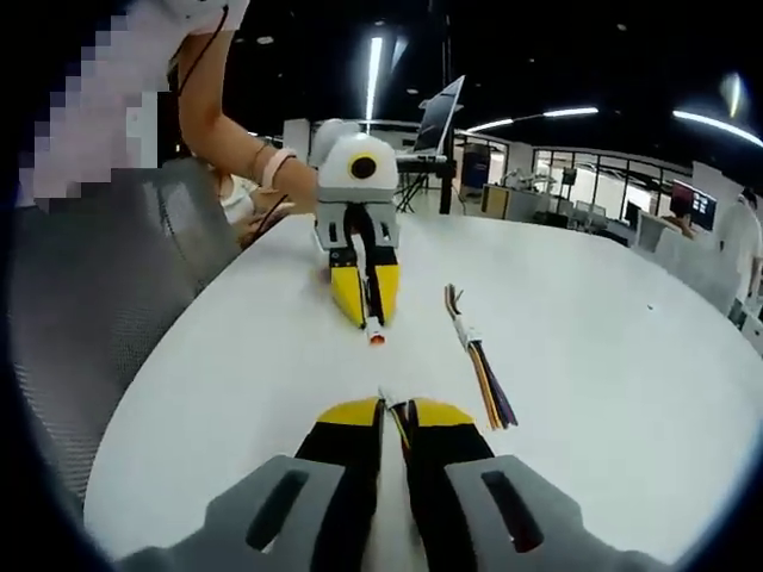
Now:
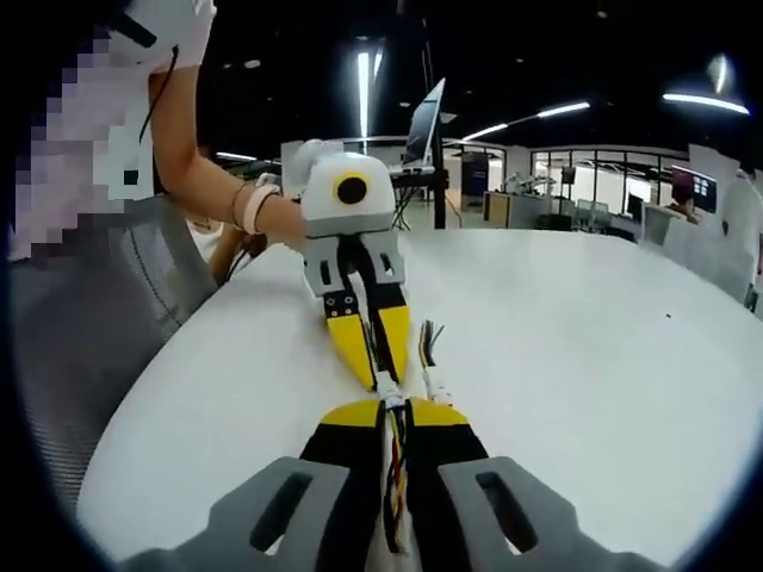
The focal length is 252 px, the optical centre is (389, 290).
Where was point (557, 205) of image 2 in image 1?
[555, 204]
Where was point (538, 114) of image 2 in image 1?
[544, 114]
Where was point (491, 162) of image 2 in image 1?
[493, 156]
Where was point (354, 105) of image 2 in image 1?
[362, 88]
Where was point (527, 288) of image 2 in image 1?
[528, 270]
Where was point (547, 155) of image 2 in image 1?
[550, 154]
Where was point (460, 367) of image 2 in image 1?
[480, 319]
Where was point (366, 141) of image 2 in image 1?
[370, 123]
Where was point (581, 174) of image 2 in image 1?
[582, 176]
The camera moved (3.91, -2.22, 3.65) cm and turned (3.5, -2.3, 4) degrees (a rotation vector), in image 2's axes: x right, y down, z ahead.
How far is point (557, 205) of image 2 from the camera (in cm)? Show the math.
In image 1: (555, 204)
Lens distortion: too large to triangulate
Depth by eye ≈ 427.3 cm
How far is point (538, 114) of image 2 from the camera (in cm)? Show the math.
In image 1: (544, 114)
Lens distortion: too large to triangulate
Depth by eye ≈ 339.0 cm
